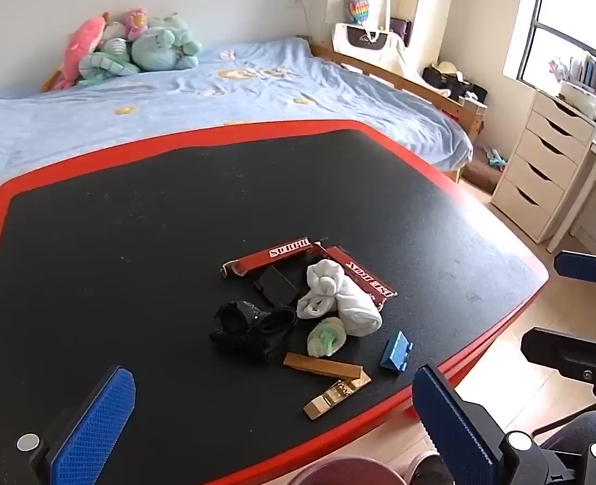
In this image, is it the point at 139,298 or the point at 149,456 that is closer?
the point at 149,456

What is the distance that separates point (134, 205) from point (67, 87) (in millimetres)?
1124

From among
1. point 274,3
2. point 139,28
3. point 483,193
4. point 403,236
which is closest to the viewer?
point 403,236

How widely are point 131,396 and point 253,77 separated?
49.59 inches

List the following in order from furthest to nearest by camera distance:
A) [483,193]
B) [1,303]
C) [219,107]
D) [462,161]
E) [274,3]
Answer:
[483,193] > [274,3] > [462,161] > [219,107] > [1,303]

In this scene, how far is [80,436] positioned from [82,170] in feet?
1.568

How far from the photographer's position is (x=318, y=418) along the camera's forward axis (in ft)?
0.704

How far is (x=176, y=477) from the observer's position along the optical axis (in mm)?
166

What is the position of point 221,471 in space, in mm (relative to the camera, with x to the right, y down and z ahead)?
(-48, 145, 175)

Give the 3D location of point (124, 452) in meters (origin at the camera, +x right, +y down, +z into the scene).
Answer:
(-0.115, 0.138, 0.170)

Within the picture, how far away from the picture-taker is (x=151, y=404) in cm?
20.1

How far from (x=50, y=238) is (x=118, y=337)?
0.177m

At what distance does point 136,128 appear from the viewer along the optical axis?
699 mm

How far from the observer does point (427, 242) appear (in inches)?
15.45

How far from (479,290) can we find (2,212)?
2.054 feet

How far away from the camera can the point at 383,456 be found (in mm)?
595

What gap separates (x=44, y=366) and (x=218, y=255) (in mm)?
196

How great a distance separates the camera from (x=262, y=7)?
1.404 m

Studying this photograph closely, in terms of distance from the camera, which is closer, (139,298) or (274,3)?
(139,298)

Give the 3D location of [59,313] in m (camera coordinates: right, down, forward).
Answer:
(-0.214, 0.059, 0.242)

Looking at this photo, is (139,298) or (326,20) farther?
(326,20)

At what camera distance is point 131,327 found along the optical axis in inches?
9.73

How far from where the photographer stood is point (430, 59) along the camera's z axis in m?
1.916
